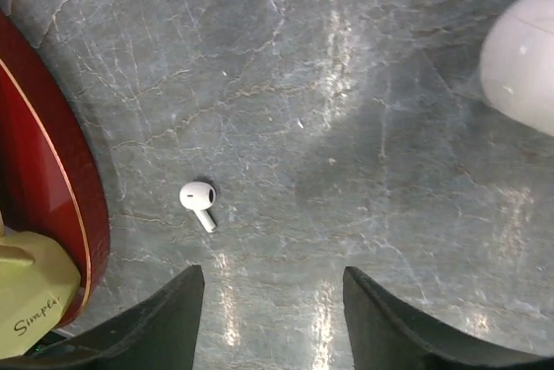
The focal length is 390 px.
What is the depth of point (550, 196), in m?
0.143
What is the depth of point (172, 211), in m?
0.231
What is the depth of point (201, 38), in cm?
17.1
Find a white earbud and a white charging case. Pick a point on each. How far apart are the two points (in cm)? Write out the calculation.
White earbud: pixel (197, 194), depth ≈ 20.3 cm
White charging case: pixel (537, 61), depth ≈ 10.8 cm
Gap across the image ≈ 12.0 cm
Depth gap = 20.3 − 10.8 = 9.5 cm
Total distance = √(gap across the image² + depth gap²) = √(12.0² + 9.5²) = 15.3 cm
